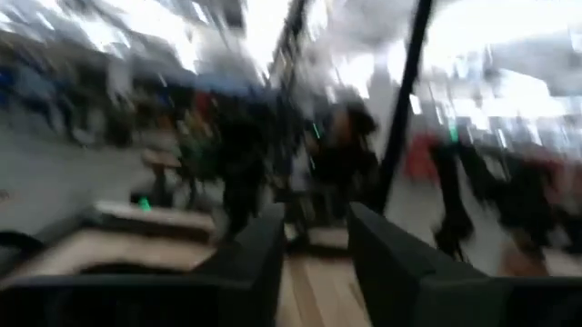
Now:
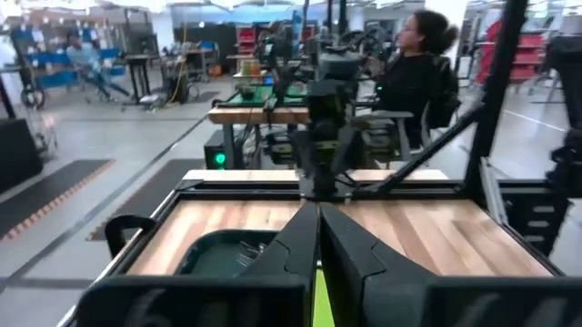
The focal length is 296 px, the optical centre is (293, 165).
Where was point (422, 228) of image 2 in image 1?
[316, 281]
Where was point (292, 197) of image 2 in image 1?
[201, 240]
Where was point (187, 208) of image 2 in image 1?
[86, 236]
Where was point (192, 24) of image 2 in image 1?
[152, 77]
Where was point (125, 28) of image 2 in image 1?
[80, 67]
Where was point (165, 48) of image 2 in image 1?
[117, 93]
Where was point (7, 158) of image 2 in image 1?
out of view
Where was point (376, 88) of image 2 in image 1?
[310, 163]
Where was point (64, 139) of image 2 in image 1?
out of view
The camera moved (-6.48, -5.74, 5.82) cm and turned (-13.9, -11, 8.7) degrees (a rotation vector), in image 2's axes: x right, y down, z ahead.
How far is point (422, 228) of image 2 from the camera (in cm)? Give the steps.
Same point in image 1: (316, 281)
Lens distortion: small
With the camera's turn undone = (316, 281) rotated by (13.9, 11, -8.7) degrees = (383, 198)
Disparity in x = 383 - 422 = -39 px
Pixels from centre = 383 - 293 = 90 px
Depth = (focal length * move right - pixels from centre * move ahead) / disparity = (296 * (-6.48) - 90 * 5.82) / (-39) = (-1918.08 - 523.8) / (-39) = -2441.88 / (-39) = 62.6 cm
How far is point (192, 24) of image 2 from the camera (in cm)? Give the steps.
Same point in image 1: (152, 77)
Lens distortion: small
With the camera's turn undone = (152, 77) rotated by (13.9, 11, -8.7) degrees = (190, 21)
Disparity in y = 21 - 24 = -3 px, too small to triangulate
Depth: about 500.9 cm
